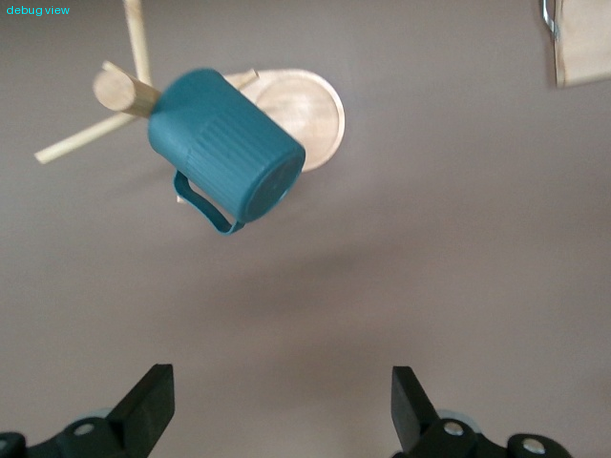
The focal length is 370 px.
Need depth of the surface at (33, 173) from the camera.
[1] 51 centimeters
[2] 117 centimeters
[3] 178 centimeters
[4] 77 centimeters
[1]
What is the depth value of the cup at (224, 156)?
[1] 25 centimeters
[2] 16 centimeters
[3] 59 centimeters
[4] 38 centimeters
[1]
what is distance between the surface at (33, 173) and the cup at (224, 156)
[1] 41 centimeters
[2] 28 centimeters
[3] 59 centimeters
[1]
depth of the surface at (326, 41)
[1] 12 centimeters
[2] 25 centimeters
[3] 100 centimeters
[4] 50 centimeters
[4]
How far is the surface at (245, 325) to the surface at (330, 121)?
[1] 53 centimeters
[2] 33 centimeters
[2]
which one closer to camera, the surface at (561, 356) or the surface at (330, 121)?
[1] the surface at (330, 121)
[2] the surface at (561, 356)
[1]
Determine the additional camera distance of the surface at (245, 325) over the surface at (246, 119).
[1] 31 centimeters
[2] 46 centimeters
[1]
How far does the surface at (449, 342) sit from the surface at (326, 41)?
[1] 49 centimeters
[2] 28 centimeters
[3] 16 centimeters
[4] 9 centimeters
[1]
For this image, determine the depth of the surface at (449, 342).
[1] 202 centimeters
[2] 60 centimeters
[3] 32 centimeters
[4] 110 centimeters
[2]
